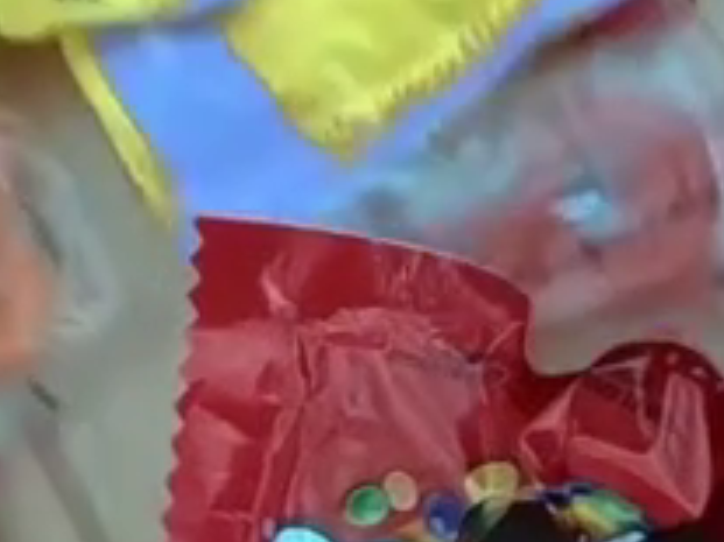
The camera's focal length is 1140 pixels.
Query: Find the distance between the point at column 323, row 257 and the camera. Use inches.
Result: 4.5in
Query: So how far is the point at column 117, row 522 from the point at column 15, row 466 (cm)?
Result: 1.6cm
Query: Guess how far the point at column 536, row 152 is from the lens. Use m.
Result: 0.145m
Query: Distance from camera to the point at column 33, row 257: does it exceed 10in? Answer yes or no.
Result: No
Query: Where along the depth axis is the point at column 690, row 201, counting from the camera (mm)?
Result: 144mm
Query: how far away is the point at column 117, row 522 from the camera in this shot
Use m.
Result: 0.153m
